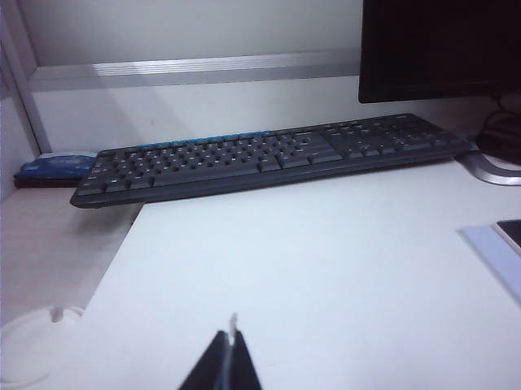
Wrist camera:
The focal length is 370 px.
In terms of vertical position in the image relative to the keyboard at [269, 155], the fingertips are further down.
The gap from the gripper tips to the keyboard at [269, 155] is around 34.3 centimeters.
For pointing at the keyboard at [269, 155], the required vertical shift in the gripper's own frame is down.
